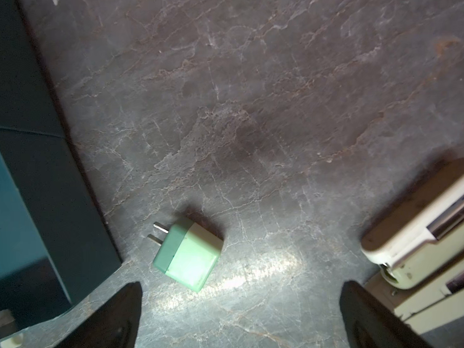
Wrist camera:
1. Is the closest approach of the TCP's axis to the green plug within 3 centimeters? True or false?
false
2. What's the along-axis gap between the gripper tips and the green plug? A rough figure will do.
6 centimeters
